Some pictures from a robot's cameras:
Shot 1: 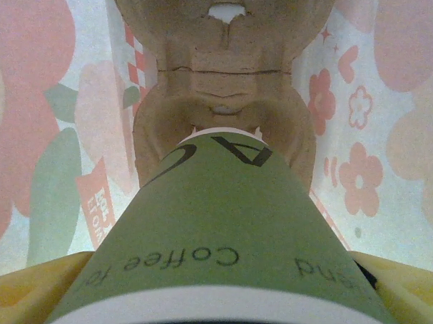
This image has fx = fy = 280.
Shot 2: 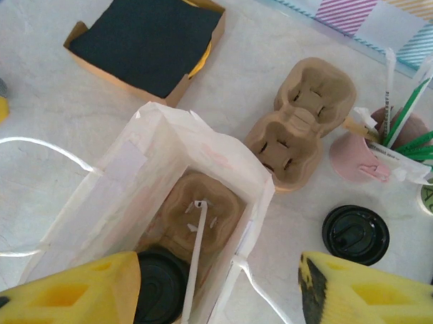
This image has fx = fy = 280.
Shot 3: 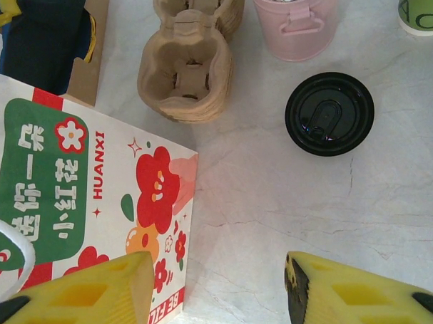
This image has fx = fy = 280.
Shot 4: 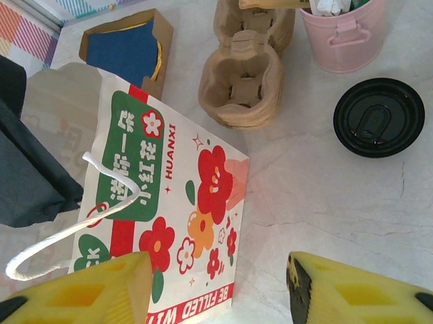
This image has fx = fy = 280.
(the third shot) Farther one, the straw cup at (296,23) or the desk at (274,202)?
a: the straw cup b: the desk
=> b
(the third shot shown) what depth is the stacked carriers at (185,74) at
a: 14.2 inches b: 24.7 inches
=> a
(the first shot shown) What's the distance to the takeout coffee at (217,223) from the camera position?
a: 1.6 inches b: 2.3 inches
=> b
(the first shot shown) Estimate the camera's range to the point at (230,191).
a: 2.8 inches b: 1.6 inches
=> a
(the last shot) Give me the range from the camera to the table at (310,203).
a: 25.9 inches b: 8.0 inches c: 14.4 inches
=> c
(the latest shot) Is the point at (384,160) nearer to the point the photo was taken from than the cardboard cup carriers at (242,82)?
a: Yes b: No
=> a
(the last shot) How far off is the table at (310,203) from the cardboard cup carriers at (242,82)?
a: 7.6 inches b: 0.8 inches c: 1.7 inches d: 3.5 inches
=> a
